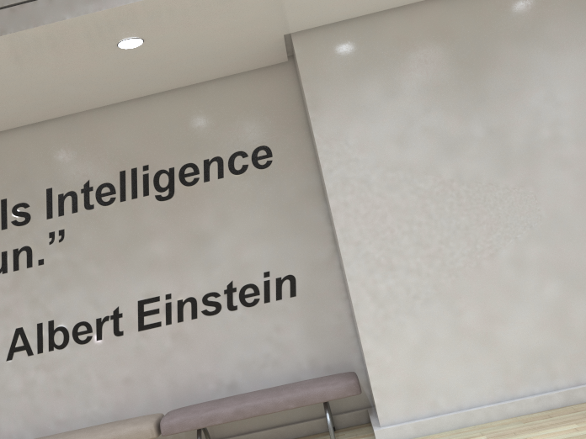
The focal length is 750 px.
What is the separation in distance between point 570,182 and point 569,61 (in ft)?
3.23

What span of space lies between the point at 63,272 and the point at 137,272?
73 cm

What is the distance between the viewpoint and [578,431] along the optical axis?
537 cm

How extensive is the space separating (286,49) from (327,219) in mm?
1616

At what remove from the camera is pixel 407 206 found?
20.5 feet

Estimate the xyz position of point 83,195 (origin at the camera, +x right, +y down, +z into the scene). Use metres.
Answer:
(-2.03, -0.23, 7.22)

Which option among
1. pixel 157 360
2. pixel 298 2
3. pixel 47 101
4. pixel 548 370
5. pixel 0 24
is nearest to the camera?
pixel 0 24

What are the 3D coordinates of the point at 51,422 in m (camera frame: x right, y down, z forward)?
(-2.35, 1.98, 7.13)

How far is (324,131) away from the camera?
20.7 feet

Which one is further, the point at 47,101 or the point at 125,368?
the point at 125,368

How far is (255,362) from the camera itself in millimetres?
7089

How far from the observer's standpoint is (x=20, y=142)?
23.8ft

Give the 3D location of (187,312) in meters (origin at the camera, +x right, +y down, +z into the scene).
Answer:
(-1.02, 0.90, 7.13)

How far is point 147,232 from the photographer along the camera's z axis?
7179 mm

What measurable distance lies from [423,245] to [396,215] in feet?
1.07

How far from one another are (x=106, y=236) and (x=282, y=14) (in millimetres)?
2824

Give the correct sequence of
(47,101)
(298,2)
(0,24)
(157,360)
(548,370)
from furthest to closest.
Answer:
(157,360) > (47,101) > (548,370) > (298,2) > (0,24)

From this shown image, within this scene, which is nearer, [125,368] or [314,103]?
[314,103]

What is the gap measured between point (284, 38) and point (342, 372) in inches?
119

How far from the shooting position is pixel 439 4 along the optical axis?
6.32m

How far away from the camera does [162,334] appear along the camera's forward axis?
23.4 ft

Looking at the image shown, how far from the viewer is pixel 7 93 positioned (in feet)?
20.0

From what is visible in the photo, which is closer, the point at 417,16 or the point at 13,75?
the point at 13,75
